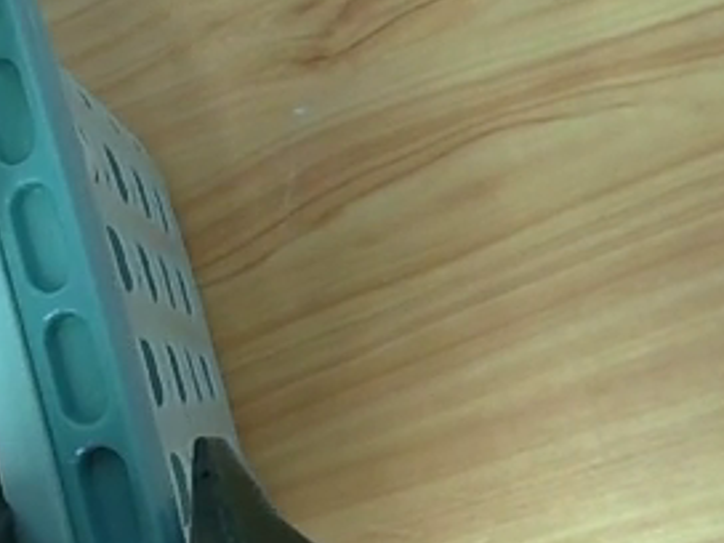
### What's the depth to pixel x=565, y=304? Give it in cm.
Pixel x=565, y=304 has a depth from the camera of 27.5 cm.

### What's the depth to pixel x=600, y=139? Give it in cm.
Pixel x=600, y=139 has a depth from the camera of 27.7 cm.

### What's the depth to pixel x=318, y=240? Give it in cm.
Pixel x=318, y=240 has a depth from the camera of 28.4 cm.

### What's the depth to pixel x=539, y=174? Give it in cm.
Pixel x=539, y=174 has a depth from the camera of 27.9 cm.

